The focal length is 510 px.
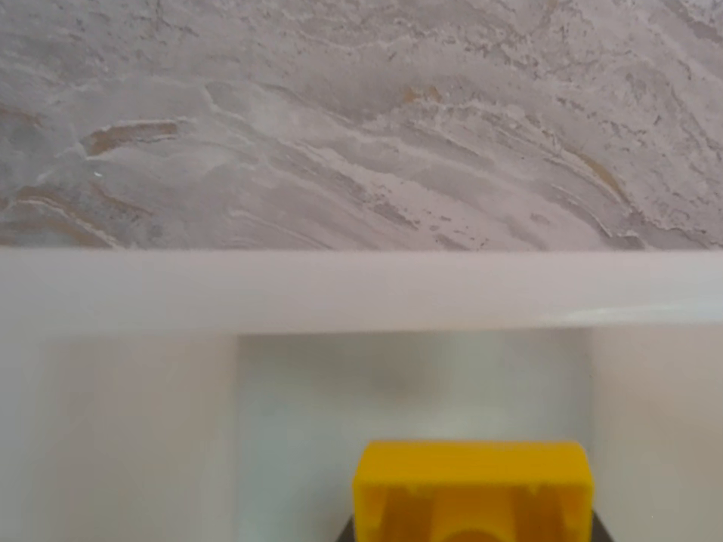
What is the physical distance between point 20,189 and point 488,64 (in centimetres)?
13.0

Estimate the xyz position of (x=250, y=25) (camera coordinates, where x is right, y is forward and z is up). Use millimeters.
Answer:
(-30, 149, 65)

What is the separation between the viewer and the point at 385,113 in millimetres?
147

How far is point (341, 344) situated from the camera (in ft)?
0.484

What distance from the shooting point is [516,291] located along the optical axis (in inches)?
2.71

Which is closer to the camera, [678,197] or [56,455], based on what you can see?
[56,455]

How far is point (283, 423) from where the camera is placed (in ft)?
0.490

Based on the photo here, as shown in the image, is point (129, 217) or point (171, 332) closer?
point (171, 332)

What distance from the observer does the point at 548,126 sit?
14.3 cm

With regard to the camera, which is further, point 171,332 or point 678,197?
point 678,197

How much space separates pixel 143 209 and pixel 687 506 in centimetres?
15.0

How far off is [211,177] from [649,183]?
5.04 inches

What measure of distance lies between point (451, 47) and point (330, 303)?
0.104 m

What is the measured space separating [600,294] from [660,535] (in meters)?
0.079

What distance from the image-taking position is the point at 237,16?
0.149 metres

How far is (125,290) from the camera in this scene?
7.2 cm

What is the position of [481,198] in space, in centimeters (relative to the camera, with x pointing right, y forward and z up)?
(3.6, 14.5, 2.0)

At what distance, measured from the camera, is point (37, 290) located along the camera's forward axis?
73mm

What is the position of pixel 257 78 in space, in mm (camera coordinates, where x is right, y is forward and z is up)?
(-27, 149, 51)

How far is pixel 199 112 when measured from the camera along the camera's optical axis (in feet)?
0.495

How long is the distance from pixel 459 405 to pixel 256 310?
0.296ft
